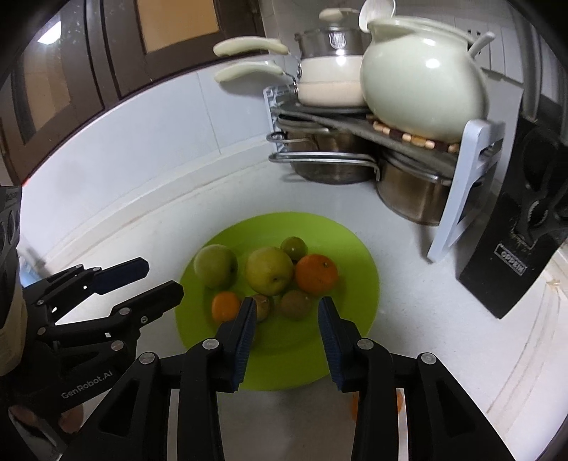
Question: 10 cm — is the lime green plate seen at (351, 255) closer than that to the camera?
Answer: Nope

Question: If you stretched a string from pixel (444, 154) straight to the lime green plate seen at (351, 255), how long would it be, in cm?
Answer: 14.8

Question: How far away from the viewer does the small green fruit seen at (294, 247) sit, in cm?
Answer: 23.6

